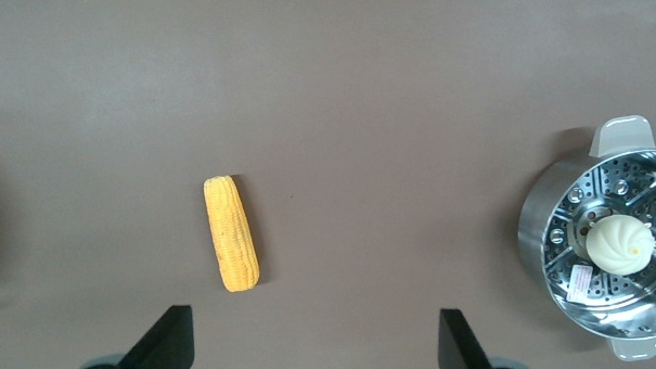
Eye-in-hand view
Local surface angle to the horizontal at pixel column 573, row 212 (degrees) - 2°
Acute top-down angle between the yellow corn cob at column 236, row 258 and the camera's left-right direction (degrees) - 79°
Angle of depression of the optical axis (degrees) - 79°
